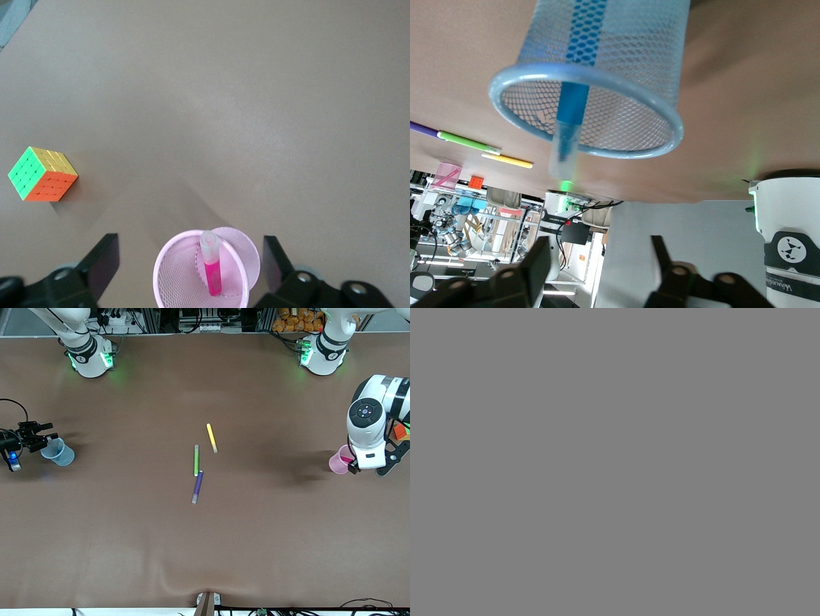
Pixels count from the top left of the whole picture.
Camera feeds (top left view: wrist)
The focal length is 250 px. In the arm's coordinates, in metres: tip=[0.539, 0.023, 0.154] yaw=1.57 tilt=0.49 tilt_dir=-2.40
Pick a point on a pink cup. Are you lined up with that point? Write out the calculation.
Pink cup: pixel (172, 276)
Spot straight below the gripper: (217, 244)
Error right in the image ≈ -0.061 m
Error up in the image ≈ -0.035 m
Image right, in the arm's axes = (cos(yaw), sin(yaw)) = (cos(1.57), sin(1.57)) = (0.001, 1.000)
Image up, in the arm's axes = (-sin(yaw), cos(yaw)) = (-1.000, 0.001)
Move = error right × image right + error up × image up = -0.061 × (0.001, 1.000) + (-0.035) × (-1.000, 0.001) = (0.035, -0.061) m
New position = tip + move = (0.539, 0.023) + (0.035, -0.061) = (0.574, -0.038) m
Distance to move = √(0.035² + (-0.061)²) = 0.070 m
Lined up (within 0.02 m)? 0.070 ≥ 0.02, so no
